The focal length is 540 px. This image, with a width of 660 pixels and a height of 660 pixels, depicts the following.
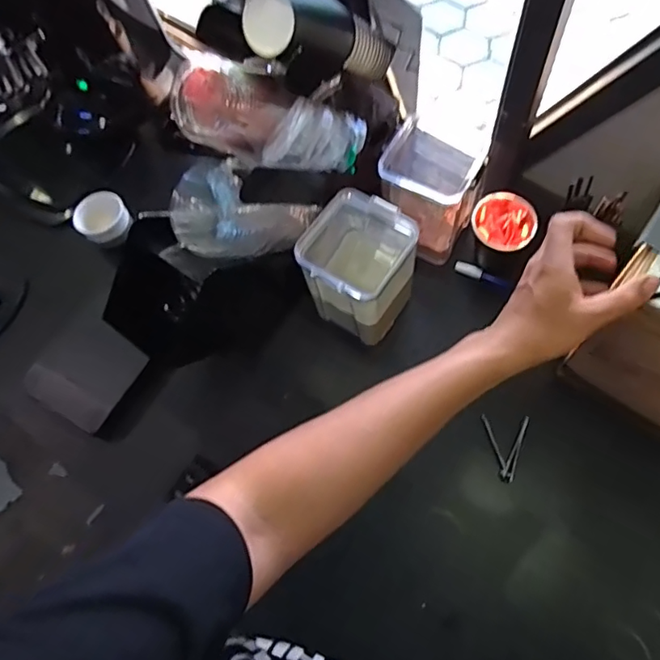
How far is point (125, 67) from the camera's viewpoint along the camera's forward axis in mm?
809

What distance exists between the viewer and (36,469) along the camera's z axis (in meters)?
1.703

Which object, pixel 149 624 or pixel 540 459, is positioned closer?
pixel 149 624

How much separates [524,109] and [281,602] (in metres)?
0.584

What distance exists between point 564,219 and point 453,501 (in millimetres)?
352

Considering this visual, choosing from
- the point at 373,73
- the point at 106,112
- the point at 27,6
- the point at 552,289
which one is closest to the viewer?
the point at 552,289

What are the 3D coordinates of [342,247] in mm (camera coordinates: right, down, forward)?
(21, -117, 737)

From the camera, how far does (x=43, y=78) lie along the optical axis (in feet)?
2.777

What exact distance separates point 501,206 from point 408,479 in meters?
0.351

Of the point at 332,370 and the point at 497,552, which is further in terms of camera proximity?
the point at 332,370

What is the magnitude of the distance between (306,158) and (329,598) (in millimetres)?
443

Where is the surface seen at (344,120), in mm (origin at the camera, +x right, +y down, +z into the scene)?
(18, -217, 539)

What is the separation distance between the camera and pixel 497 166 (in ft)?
2.158

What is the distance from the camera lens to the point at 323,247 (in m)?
0.659

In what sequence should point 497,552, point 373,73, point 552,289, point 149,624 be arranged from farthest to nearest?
point 497,552, point 373,73, point 552,289, point 149,624

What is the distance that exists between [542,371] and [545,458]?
0.105 meters

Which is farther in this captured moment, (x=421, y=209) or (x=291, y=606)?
(x=421, y=209)

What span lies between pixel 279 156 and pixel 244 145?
0.177ft

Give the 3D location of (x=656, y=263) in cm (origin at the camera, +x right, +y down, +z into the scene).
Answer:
(28.3, -5.8, 43.7)

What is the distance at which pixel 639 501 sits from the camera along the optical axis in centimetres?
61.9

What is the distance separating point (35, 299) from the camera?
33.02 inches

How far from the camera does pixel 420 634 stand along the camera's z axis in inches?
22.74

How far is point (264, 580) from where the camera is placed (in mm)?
378
